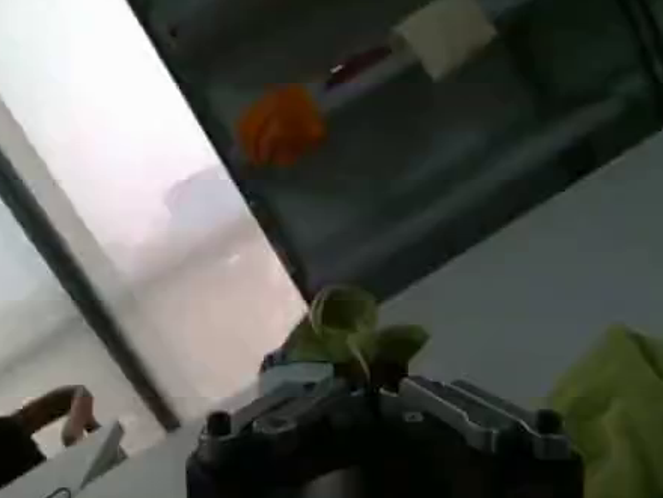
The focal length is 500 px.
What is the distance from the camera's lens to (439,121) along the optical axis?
4.998 feet

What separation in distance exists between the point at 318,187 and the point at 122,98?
2.309 feet

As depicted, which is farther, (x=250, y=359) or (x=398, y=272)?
(x=250, y=359)

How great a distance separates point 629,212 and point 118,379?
67.93 inches

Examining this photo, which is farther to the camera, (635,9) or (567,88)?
(567,88)

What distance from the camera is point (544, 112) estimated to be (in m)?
1.517

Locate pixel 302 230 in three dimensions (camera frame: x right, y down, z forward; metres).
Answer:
(-0.089, -0.057, 1.517)

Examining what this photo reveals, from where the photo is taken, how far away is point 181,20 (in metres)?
1.160

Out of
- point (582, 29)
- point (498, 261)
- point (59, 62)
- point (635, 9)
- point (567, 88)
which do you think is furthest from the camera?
point (59, 62)

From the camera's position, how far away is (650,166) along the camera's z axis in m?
0.580

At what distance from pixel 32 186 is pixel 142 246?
0.399 m

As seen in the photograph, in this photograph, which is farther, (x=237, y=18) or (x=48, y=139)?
(x=48, y=139)

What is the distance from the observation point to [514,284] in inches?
19.55

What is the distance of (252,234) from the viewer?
169.0cm

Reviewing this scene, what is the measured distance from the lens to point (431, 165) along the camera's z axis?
154.2 centimetres

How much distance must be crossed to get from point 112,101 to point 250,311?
0.822 m

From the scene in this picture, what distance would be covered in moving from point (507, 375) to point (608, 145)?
1271 millimetres

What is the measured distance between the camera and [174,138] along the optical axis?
1619 mm

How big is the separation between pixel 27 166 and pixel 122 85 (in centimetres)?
41.2

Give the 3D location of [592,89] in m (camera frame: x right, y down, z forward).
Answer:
(0.709, -0.430, 1.328)

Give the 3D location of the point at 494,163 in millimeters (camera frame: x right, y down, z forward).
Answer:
(423, -220, 1277)

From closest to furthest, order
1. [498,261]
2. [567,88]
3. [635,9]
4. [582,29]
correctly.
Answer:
[498,261] < [635,9] < [582,29] < [567,88]

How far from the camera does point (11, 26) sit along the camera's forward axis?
5.070ft
